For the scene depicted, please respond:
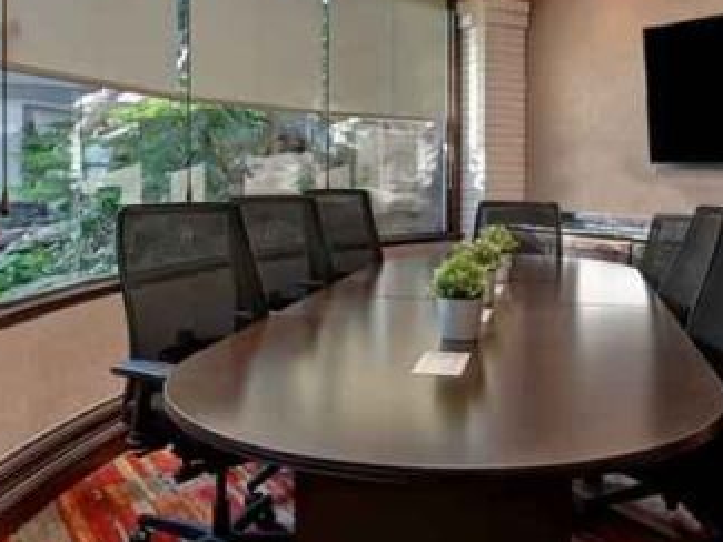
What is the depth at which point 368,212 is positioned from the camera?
4628 millimetres

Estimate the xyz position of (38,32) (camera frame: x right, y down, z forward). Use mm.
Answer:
(-1251, -927, 3213)

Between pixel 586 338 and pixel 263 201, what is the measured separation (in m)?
1.71

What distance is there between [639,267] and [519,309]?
2278 millimetres

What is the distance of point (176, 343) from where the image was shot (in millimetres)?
2650

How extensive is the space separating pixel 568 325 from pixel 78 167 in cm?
231

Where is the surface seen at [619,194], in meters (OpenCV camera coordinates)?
(1.76, -0.52, 5.68)

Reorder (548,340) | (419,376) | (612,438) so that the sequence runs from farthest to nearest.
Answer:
1. (548,340)
2. (419,376)
3. (612,438)

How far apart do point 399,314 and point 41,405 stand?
61.6 inches

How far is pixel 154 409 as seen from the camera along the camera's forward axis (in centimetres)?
234

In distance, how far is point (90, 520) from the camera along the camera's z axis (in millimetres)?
3048

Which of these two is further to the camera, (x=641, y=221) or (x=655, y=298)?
(x=641, y=221)

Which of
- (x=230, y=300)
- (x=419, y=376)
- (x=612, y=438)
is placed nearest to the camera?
(x=612, y=438)

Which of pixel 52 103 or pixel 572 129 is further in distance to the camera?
pixel 572 129

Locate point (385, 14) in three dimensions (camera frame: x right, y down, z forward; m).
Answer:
(0.18, -1.85, 6.00)

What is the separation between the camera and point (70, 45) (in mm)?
3395

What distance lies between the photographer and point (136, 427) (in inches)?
92.6

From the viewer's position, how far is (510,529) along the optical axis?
5.96 ft

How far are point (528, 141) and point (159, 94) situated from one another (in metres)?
3.22

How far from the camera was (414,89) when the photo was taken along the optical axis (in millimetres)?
6233

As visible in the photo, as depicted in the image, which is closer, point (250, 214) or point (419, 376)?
point (419, 376)

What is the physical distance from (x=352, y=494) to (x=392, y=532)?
122mm

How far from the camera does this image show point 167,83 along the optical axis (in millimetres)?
4133
